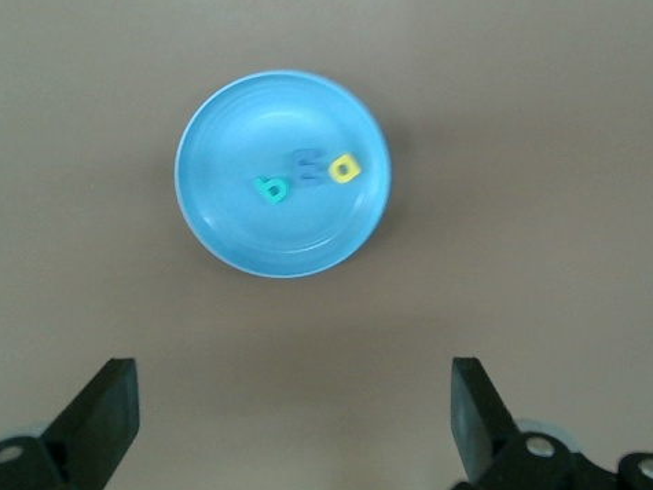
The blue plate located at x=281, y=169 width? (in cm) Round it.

~20 centimeters

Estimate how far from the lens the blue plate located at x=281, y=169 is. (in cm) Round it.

~51 centimeters

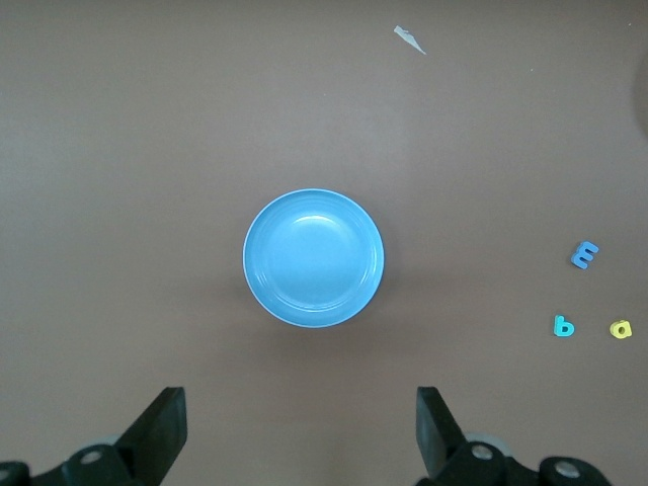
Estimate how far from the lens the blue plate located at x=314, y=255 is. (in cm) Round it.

~57 centimeters

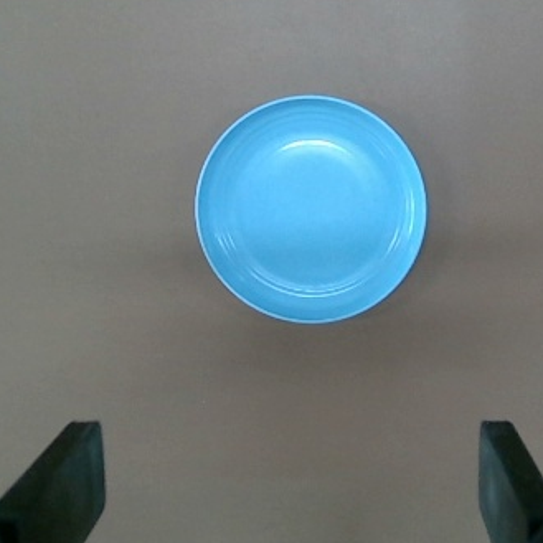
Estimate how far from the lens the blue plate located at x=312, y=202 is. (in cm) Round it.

~56 centimeters

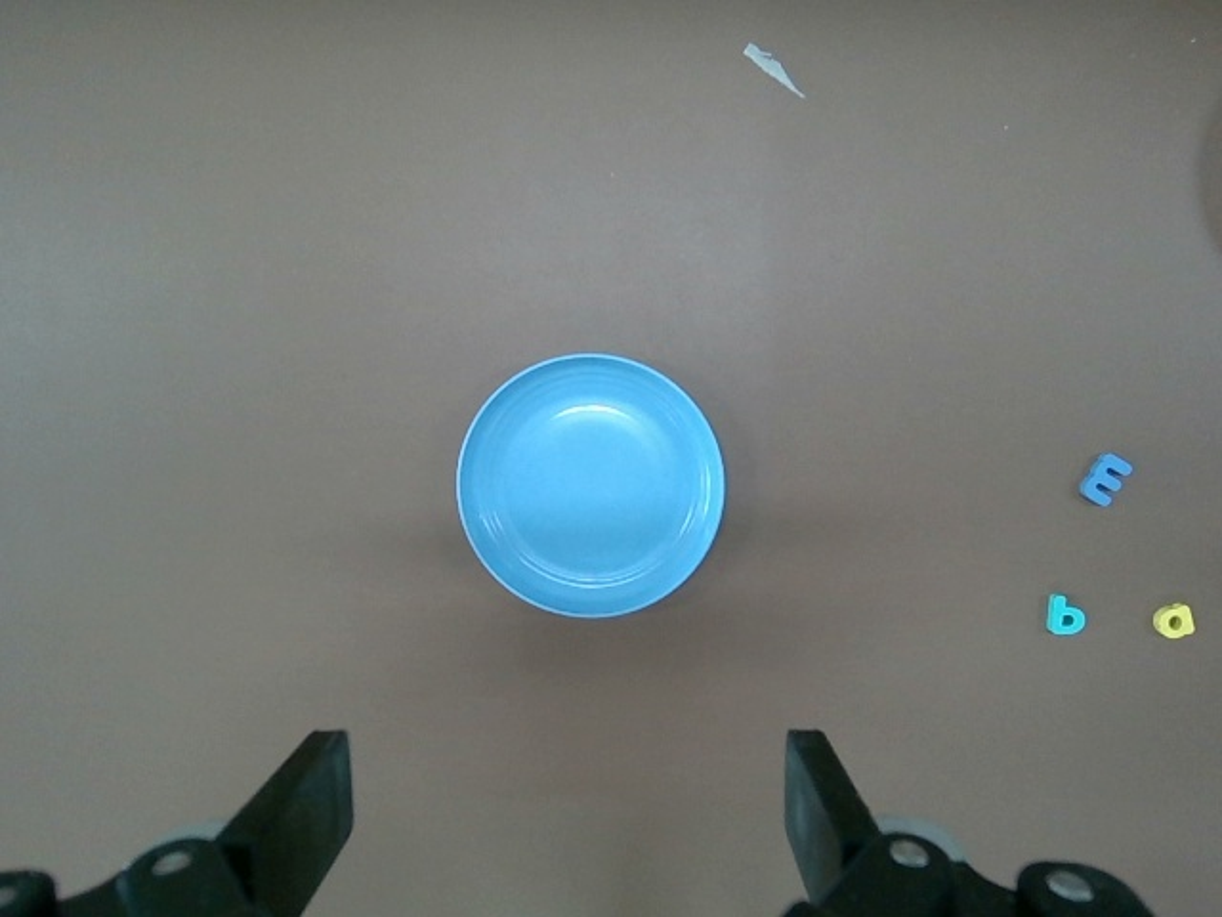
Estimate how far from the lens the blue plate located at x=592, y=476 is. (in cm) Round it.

~56 centimeters

